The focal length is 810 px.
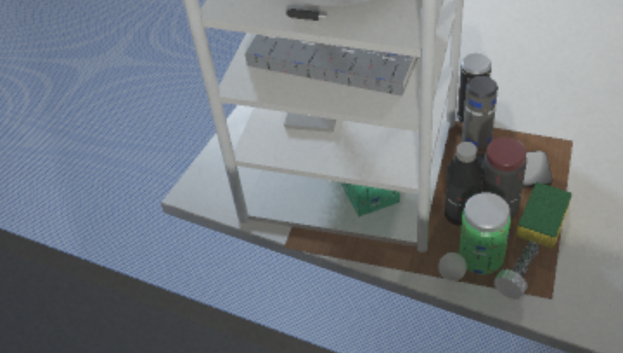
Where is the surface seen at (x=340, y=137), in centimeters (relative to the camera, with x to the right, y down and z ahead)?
(4.5, -6.0, 124.7)

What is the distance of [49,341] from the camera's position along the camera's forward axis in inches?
39.82

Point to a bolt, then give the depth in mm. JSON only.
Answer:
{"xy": [514, 277], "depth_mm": 1166}

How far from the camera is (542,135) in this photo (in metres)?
1.407

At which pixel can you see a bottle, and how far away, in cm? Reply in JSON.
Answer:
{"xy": [462, 182], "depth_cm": 121.2}

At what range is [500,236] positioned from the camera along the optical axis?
3.797ft

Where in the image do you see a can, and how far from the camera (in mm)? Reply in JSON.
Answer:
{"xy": [480, 111], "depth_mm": 1323}

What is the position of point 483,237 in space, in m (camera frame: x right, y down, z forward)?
(0.249, 0.090, 1.154)

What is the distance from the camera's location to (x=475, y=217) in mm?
1152

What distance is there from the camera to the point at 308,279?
90.26 inches

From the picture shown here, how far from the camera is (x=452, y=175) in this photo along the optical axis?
3.998ft

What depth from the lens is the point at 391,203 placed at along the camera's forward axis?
4.317 ft

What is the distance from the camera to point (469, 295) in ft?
3.968
